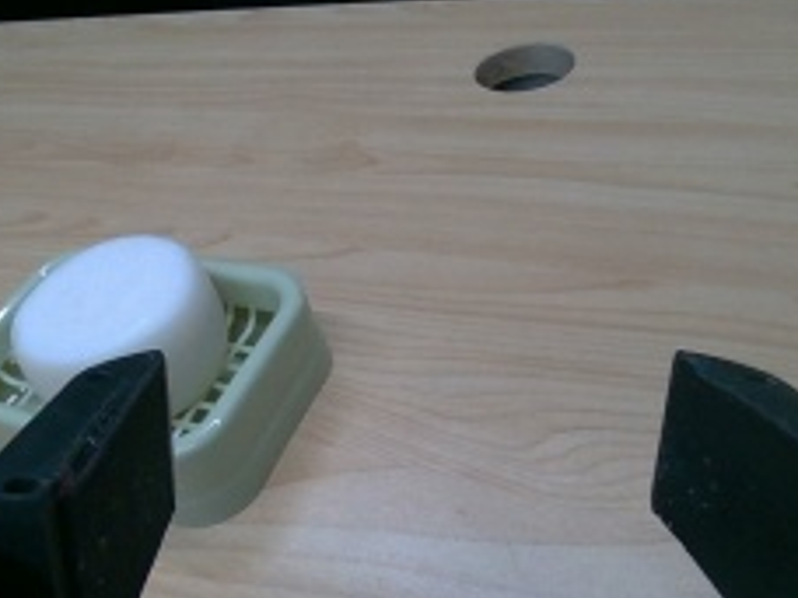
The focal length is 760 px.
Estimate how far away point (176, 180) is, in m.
0.39
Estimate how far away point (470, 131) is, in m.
0.35
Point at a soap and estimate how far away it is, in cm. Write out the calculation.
Pixel: (120, 309)
Edge pixels: (12, 325), (225, 325)
Size in pixels = 225 - 12 = 213 px
Physical size ≈ 6.7 cm
Depth = focal length × physical size / size in pixels = 760 × 6.7 / 213 = 23.9 cm
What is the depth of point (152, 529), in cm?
9.0
